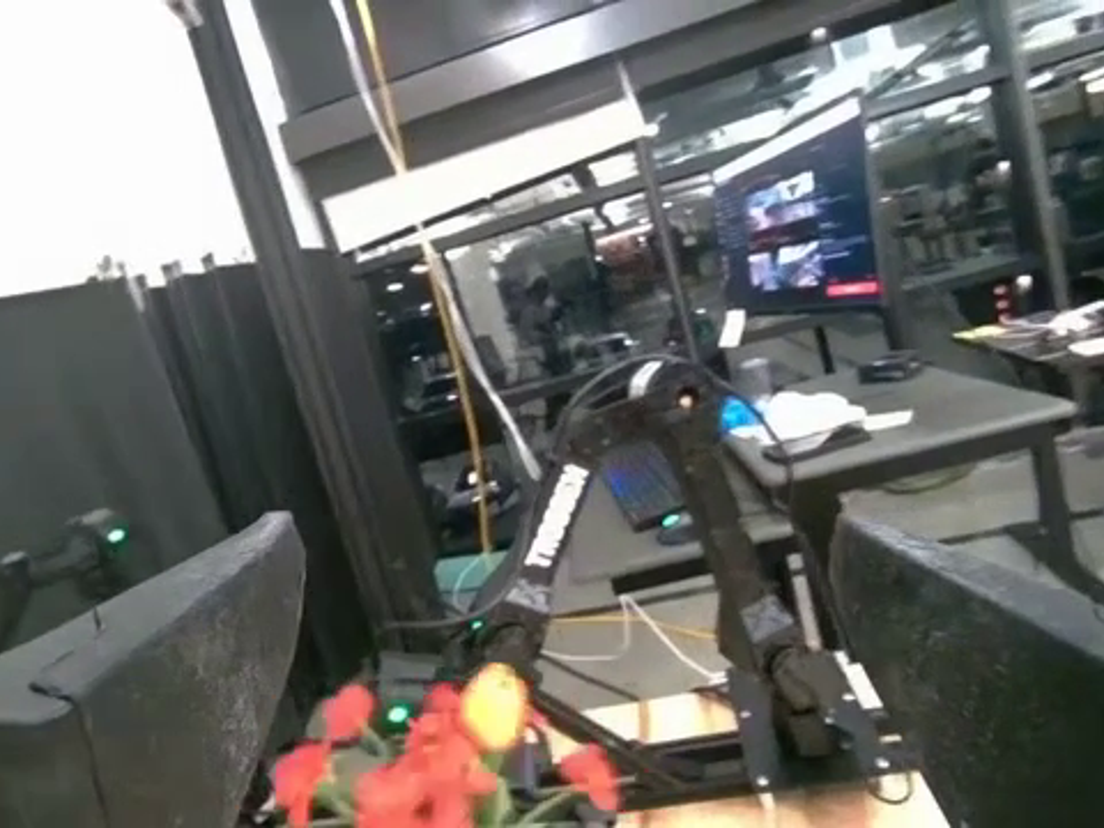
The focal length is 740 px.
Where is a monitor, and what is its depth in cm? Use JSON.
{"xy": [796, 217], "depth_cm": 125.7}
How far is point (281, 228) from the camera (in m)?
0.669
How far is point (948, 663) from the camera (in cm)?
8.2
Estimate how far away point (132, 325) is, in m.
2.401
